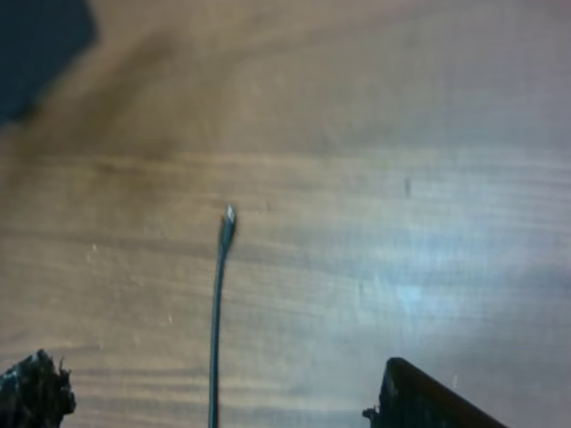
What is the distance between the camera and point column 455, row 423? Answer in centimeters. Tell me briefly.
Somewhere near 7.0 cm.
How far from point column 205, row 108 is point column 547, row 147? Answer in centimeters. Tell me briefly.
Approximately 23.7 cm.
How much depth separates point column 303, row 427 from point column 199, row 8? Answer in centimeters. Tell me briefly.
Point column 199, row 8 is farther by 10.1 cm.
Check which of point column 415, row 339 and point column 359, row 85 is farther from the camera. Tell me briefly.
The farther one is point column 359, row 85.
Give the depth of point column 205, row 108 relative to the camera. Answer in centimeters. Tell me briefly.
Approximately 35.8 cm.
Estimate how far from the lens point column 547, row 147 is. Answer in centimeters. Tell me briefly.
Depth: 28.1 cm.
